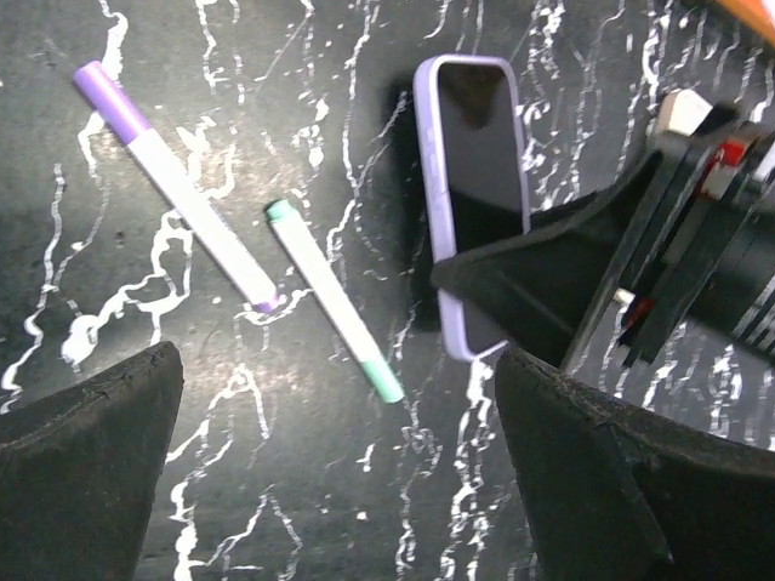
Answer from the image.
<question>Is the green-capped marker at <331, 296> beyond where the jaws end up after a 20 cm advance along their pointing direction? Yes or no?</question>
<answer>No.</answer>
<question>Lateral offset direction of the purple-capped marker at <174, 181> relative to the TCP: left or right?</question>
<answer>Left.</answer>
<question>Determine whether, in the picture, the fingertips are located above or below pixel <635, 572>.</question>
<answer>Above.</answer>
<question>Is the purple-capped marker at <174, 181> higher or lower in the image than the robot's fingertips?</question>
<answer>Higher.</answer>
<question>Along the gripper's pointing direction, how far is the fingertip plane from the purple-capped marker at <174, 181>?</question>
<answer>9.2 cm.</answer>
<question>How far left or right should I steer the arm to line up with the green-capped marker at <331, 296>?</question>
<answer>Left by 0.4 cm.</answer>
